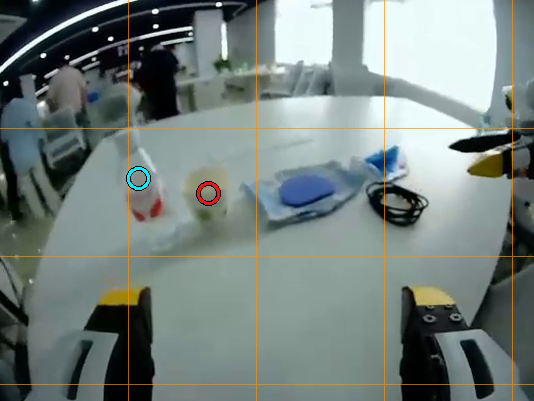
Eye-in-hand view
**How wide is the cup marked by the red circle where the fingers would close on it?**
around 5.5 centimeters

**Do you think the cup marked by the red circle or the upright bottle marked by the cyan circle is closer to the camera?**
the upright bottle

